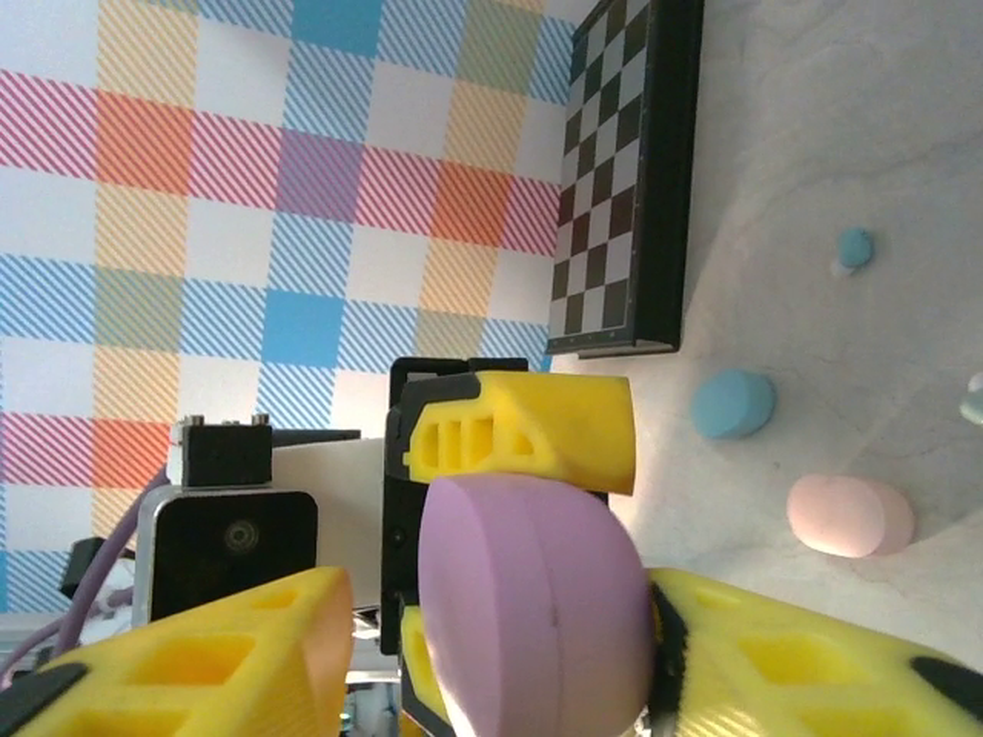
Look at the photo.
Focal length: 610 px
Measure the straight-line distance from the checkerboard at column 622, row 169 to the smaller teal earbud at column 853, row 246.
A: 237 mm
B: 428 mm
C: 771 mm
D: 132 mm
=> A: 237 mm
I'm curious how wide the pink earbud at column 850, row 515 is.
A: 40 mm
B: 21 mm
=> A: 40 mm
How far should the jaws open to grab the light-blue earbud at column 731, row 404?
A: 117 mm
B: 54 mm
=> B: 54 mm
